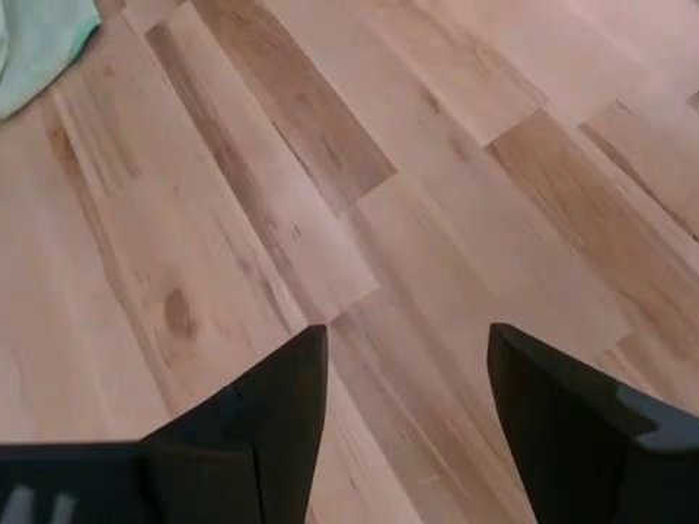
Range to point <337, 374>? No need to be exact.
24 cm.
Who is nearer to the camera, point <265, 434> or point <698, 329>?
Point <265, 434>.
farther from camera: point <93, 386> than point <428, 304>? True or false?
True.
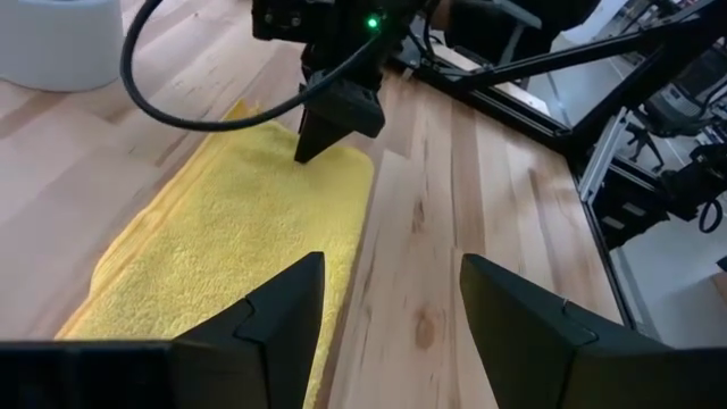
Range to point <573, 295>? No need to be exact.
41 cm.
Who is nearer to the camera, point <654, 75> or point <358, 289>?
Point <358, 289>.
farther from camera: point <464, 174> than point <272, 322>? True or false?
True.
